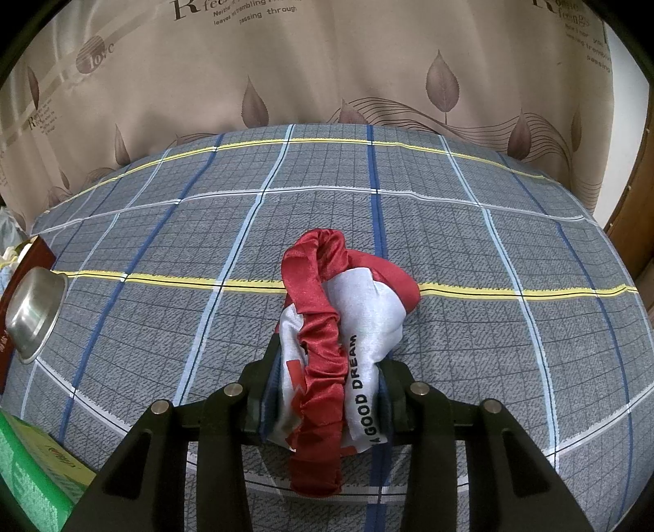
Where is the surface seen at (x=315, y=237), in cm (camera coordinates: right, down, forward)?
(-0.5, -1.8, 11.1)

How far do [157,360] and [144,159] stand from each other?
15.11 inches

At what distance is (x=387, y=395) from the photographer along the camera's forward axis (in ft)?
0.24

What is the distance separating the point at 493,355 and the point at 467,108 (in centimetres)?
34.1

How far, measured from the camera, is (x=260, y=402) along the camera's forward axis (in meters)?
0.07

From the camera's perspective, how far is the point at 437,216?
0.19 meters

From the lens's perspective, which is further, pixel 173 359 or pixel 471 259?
pixel 471 259

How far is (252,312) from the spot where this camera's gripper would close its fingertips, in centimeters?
4.8

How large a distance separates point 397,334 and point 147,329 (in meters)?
0.15

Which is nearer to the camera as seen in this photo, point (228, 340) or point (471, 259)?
point (228, 340)

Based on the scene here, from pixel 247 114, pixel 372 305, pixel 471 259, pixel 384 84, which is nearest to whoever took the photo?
pixel 372 305

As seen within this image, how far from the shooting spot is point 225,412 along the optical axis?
0.207 feet

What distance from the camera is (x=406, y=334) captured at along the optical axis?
0.13 meters

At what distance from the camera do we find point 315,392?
0.08 metres

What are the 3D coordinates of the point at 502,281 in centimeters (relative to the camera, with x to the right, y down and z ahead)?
(12.4, 0.3, 14.6)

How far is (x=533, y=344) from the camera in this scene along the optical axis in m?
0.11

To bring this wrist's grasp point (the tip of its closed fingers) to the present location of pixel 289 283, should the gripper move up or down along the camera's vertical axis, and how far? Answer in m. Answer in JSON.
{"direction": "up", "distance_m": 0.034}

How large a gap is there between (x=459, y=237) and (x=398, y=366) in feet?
0.43

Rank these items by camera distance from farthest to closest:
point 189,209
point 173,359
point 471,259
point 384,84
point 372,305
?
1. point 384,84
2. point 189,209
3. point 471,259
4. point 173,359
5. point 372,305

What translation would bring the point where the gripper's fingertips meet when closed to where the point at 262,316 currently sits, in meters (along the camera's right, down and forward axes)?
(-0.037, -0.014, 0.011)

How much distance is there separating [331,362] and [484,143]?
0.40 metres

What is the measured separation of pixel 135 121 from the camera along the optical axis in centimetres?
27.4

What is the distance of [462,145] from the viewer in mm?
283

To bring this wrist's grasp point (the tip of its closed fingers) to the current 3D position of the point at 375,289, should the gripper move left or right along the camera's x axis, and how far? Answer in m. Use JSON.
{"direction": "right", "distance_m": 0.019}

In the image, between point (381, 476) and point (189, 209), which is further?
point (189, 209)

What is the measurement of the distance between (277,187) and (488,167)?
263mm

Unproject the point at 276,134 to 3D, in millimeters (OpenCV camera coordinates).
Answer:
(-65, -188, 289)
